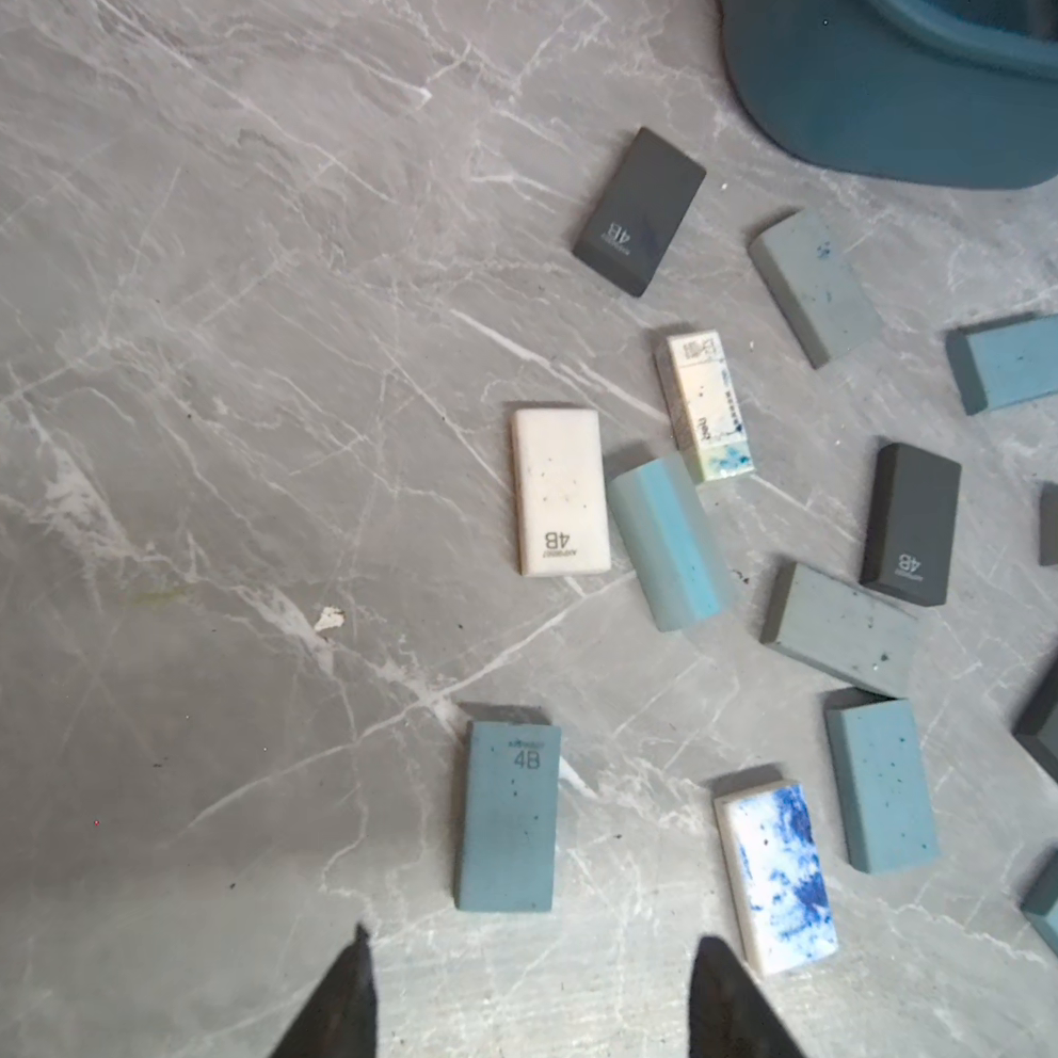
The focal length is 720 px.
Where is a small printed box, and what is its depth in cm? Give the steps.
Location: (707, 421)
Edges: (687, 334), (721, 478)
Size in pixels = sqrt((721 - 687)^2 + (478 - 334)^2) = 148 px
Actual size: about 4.2 cm
Depth = focal length * actual size / size in pixels = 720 * 4.2 / 148 = 20.4 cm
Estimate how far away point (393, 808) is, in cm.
18.9
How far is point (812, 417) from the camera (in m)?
0.23
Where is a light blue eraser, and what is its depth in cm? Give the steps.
Location: (878, 764)
Edges: (838, 793), (926, 779)
Size in pixels = sqrt((926 - 838)^2 + (793 - 779)^2) = 89 px
Actual size: about 2.7 cm
Depth = focal length * actual size / size in pixels = 720 * 2.7 / 89 = 21.8 cm
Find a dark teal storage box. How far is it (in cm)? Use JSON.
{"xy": [893, 70], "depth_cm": 19.8}
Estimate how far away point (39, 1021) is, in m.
0.17
